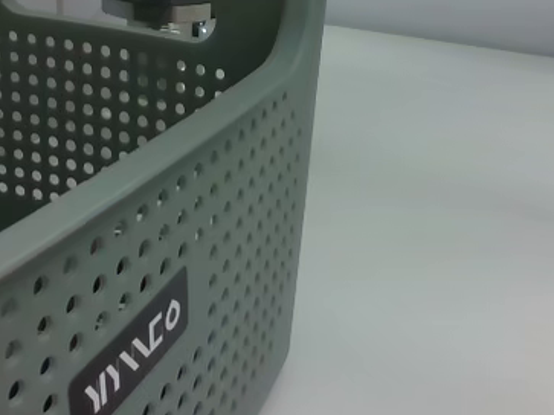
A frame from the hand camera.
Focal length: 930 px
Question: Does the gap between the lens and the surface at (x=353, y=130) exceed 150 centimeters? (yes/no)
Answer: no

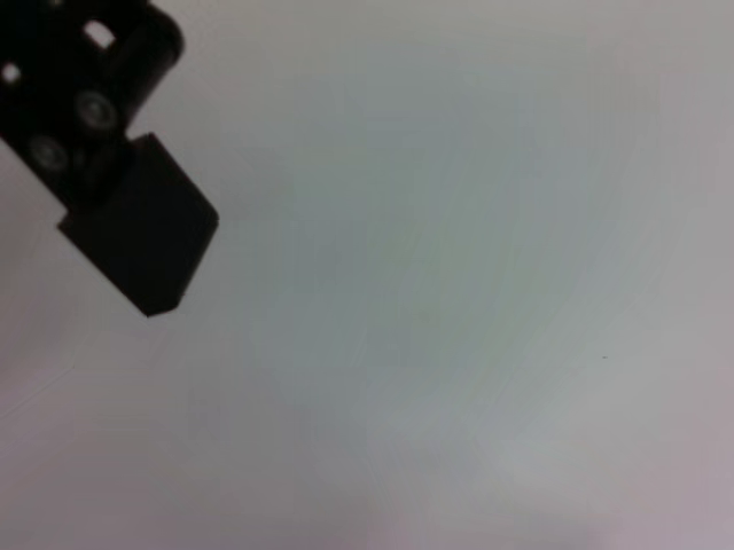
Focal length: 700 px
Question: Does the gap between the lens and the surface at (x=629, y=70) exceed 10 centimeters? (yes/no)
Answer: yes

